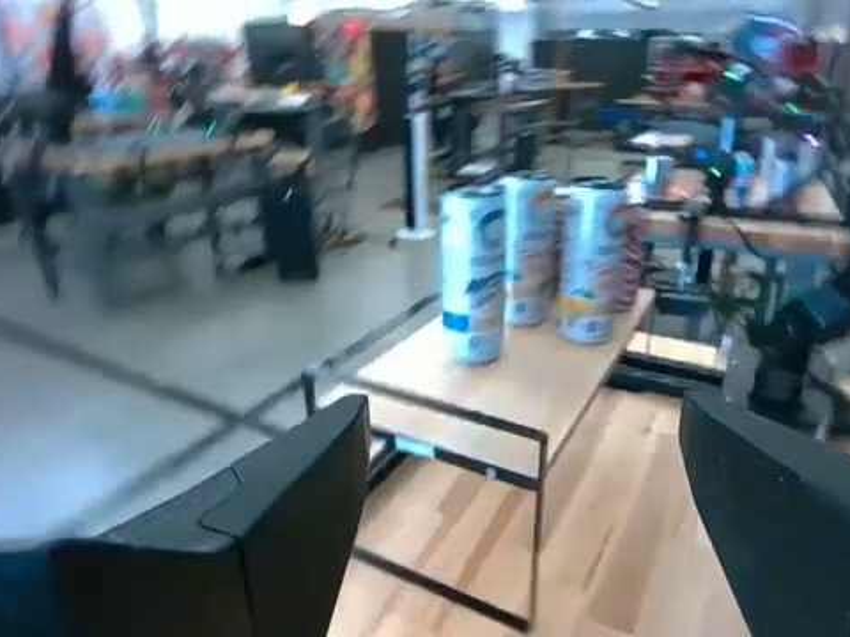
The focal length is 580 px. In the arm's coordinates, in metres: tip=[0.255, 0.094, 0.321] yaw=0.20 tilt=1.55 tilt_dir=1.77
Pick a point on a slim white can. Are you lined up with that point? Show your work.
Slim white can: pixel (599, 211)
Spot straight below the gripper: below the image
Gap right in the image: about 0.103 m
Gap up in the image: about 0.436 m
Image right, in the arm's axes = (cos(yaw), sin(yaw)) = (cos(0.20), sin(0.20)) = (0.980, 0.199)
Image up, in the arm's axes = (-sin(yaw), cos(yaw)) = (-0.199, 0.980)
Move = gap right * image right + gap up * image up = 0.103 * (0.980, 0.199) + 0.436 * (-0.199, 0.980) = (0.014, 0.448) m
Goal = tip + move = (0.255, 0.094) + (0.014, 0.448) = (0.269, 0.542) m
Distance to move = sqrt(0.014^2 + 0.448^2) = 0.448 m
Lined up (within 0.02 m)? 0.448 >= 0.02, so no
